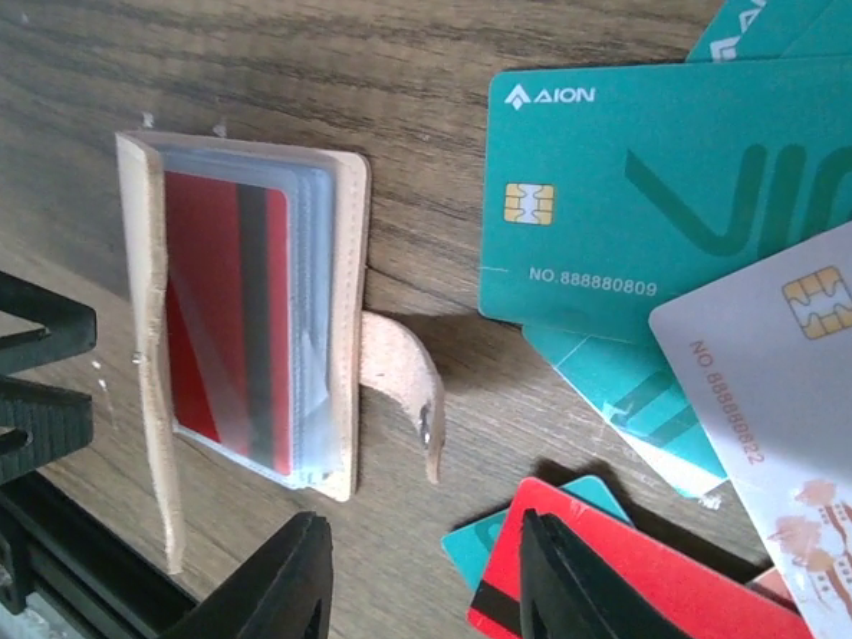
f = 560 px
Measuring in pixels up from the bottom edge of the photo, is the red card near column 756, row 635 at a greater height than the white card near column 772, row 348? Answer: no
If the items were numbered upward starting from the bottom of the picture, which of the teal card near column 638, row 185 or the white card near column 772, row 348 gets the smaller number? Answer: the white card
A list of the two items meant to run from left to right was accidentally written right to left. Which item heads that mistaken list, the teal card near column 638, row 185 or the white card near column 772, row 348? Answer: the white card
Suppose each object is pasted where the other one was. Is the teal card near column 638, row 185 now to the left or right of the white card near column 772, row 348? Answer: right
